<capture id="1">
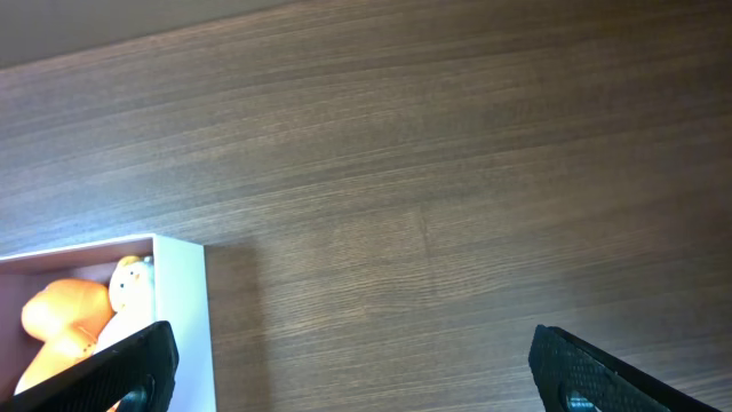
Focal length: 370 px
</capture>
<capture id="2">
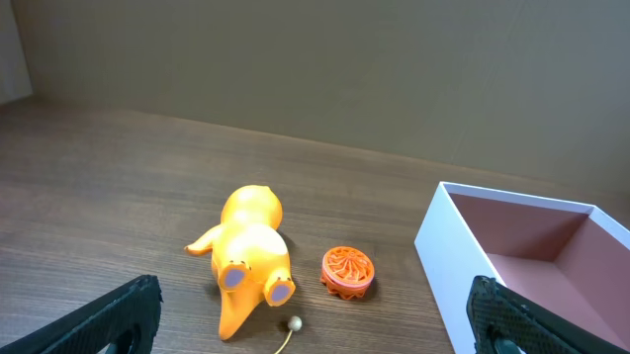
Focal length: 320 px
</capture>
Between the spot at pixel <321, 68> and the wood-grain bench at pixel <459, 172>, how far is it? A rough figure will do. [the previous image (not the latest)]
approx 20 cm

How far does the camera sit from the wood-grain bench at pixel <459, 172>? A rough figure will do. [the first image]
Somewhere near 40 cm.

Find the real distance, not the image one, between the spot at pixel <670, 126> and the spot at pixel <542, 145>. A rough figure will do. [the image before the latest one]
Somewhere around 15 cm.

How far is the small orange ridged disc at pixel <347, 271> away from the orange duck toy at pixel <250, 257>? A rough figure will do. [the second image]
Roughly 11 cm in a straight line.

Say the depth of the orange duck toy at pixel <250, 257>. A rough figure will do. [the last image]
Close to 24 cm.

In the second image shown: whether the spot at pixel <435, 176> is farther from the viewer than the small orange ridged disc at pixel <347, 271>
yep

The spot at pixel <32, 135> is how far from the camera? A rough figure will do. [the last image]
47 cm.

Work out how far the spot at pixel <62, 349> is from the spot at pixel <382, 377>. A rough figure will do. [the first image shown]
I get 28 cm.

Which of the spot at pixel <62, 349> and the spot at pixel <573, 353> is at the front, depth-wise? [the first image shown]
Looks like the spot at pixel <573, 353>.

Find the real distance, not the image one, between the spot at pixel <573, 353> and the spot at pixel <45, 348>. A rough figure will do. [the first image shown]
~41 cm

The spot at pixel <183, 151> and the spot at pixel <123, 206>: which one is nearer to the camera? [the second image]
The spot at pixel <123, 206> sits closer.

